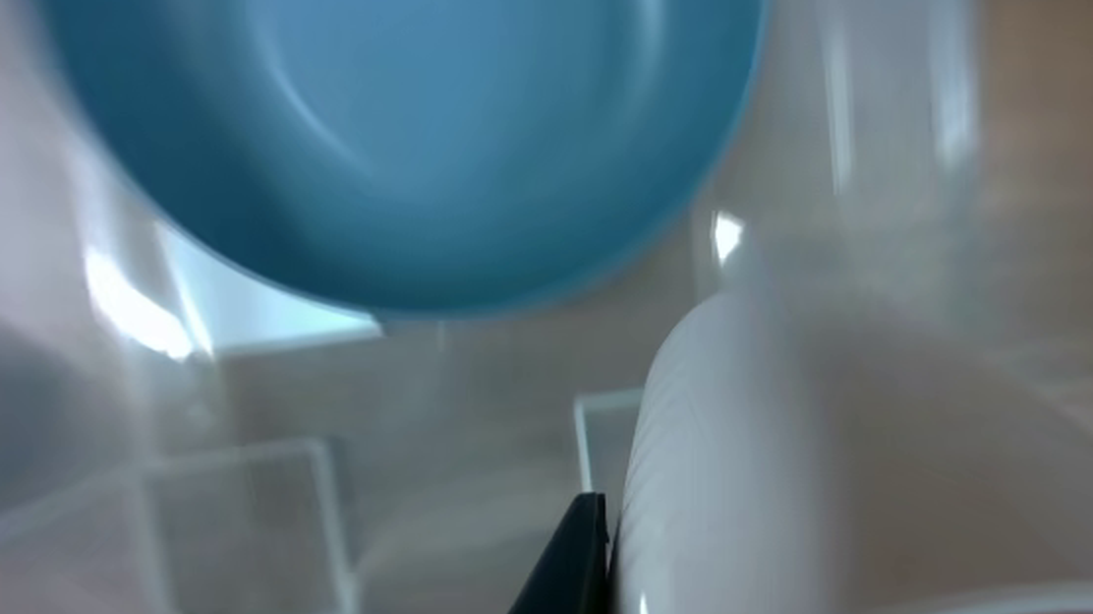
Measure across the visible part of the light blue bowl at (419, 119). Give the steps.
Real size ~ 18.4 cm
Opposite edges: (95, 129), (732, 129)
Size in pixels = 732 - 95 = 637 px
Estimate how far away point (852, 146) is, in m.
0.292
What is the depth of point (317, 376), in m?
0.253
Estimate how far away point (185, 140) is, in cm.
19.4
